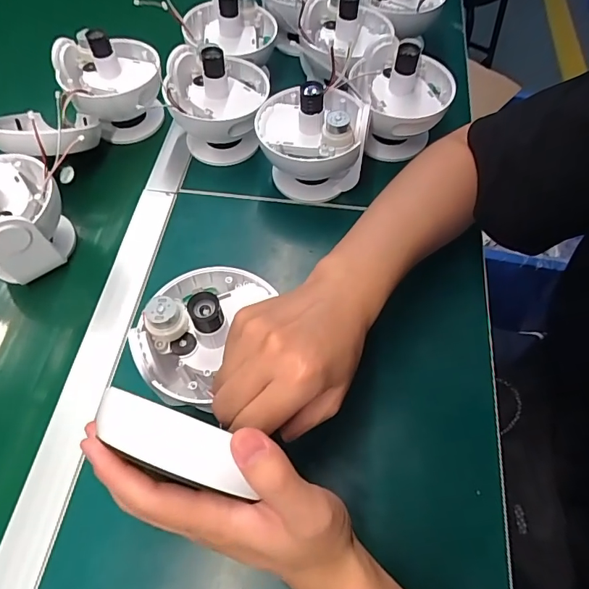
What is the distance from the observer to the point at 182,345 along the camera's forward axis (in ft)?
1.156

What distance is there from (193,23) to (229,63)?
0.111 meters

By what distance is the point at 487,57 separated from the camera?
1.515 metres

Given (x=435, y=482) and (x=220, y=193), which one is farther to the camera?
(x=220, y=193)

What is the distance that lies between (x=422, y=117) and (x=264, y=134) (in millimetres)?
168

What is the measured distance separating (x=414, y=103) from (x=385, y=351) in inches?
11.03

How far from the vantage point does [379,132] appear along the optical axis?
0.507 meters

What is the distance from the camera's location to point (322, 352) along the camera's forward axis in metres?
0.267

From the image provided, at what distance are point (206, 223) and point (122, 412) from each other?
0.304 metres

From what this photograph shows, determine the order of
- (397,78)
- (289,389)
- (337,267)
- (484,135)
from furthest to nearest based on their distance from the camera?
(397,78) > (484,135) > (337,267) > (289,389)

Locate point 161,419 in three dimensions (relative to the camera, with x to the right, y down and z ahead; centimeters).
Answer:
(-6.8, 6.4, 22.5)

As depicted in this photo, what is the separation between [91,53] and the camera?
513 millimetres

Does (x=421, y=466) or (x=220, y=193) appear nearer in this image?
(x=421, y=466)

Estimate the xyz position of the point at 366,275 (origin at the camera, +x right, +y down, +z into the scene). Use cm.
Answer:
(5.2, -1.4, 31.9)

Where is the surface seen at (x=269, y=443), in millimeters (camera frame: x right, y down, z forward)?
(-12, 76, 224)

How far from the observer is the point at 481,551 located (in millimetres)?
343

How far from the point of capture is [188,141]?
537 millimetres

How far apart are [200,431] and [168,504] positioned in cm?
4.5

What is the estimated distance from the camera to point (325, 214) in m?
0.501

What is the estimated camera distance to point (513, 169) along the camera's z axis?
372 millimetres

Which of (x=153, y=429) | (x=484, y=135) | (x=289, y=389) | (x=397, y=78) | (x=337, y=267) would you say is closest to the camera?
(x=153, y=429)

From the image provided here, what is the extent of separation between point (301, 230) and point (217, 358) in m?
0.201
